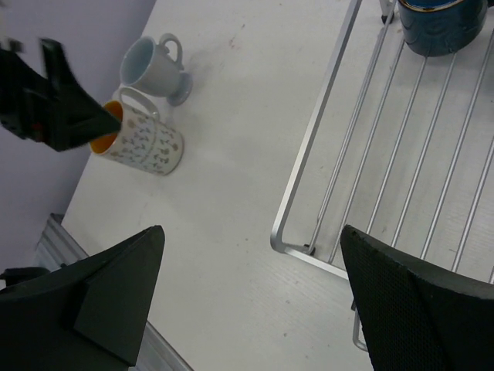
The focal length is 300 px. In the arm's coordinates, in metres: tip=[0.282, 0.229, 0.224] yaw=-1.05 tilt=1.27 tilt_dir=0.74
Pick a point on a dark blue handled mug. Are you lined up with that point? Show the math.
Dark blue handled mug: pixel (440, 27)
Spot straight below the gripper: (366, 262)
Offset right in the picture ~ 0.103 m
Offset up in the picture ~ 0.171 m
Picture right, in the arm's axes = (cos(yaw), sin(yaw)) = (cos(-1.05), sin(-1.05)) = (0.498, -0.867)
Picture up, in the arm's axes = (-sin(yaw), cos(yaw)) = (0.867, 0.498)
Move = offset right * picture right + offset up * picture up = 0.103 * (0.498, -0.867) + 0.171 * (0.867, 0.498) = (0.200, -0.004) m
New position = tip + move = (0.282, 0.229) + (0.200, -0.004) = (0.482, 0.225) m
Length of the move = sqrt(0.200**2 + (-0.004)**2) = 0.200 m
Lined up (within 0.02 m)? 0.200 >= 0.02, so no
